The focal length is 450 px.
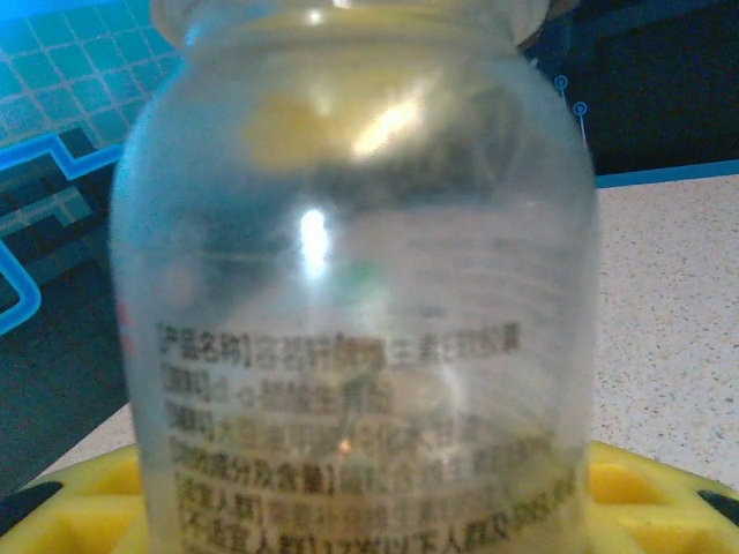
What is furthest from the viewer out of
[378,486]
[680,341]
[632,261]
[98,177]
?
[98,177]

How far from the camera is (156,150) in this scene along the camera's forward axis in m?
0.056

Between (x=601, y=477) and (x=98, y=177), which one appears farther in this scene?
(x=98, y=177)

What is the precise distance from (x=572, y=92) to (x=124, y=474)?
66.0 cm

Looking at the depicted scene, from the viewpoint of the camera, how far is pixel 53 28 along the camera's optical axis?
474 mm

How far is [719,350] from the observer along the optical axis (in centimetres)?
29.6

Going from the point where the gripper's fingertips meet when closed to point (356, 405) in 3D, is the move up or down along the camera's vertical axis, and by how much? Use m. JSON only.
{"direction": "up", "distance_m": 0.020}

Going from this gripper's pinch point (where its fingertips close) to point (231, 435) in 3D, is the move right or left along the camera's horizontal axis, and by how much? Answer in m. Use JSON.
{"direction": "left", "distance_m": 0.017}

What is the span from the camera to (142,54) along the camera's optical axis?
1.775 ft

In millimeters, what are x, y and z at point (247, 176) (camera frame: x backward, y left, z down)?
(-53, 14, -12)

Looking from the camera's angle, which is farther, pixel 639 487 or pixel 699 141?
pixel 699 141

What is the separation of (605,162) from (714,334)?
14.51 inches

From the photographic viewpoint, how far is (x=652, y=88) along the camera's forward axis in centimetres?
53.4

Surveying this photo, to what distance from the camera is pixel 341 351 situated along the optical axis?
49mm

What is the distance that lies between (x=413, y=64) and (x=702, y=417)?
299 millimetres

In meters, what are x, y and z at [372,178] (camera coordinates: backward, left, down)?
(-0.053, 0.000, -0.012)

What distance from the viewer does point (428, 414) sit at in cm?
4.9

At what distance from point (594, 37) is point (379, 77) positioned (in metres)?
0.614

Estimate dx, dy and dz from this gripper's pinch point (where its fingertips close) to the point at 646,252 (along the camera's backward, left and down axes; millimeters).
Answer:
(-327, -260, -57)

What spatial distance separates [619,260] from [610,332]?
0.110m

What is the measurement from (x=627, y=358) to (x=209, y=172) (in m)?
0.341

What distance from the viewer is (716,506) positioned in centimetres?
5.5

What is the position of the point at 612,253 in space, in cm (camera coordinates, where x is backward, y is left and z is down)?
(-43.9, -23.9, -2.3)

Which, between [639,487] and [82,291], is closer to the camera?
[639,487]

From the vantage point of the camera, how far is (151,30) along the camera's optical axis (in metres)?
0.548

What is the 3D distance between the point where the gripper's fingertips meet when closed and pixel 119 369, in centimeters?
52.3

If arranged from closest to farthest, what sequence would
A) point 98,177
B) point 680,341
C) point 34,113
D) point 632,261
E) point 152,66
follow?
1. point 680,341
2. point 632,261
3. point 34,113
4. point 98,177
5. point 152,66
